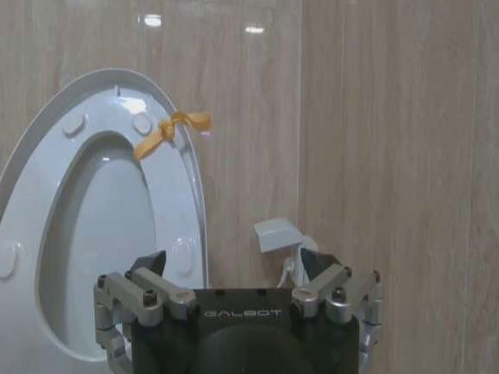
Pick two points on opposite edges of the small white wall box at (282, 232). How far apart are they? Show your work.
Actual span ~ 10.2 cm
Opposite edges: (258, 238), (296, 229)
Apparent span = sqrt((296 - 258)**2 + (238 - 229)**2) = 39 px
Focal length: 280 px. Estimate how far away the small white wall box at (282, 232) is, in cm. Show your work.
Depth = focal length * actual span / apparent span = 280 * 10.2 / 39 = 73.2 cm
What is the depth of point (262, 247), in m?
0.71
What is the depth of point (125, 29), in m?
0.79
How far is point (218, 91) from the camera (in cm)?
83.2
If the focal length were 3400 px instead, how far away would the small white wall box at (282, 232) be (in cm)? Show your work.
Depth = focal length * actual span / apparent span = 3400 * 10.2 / 39 = 889.2 cm
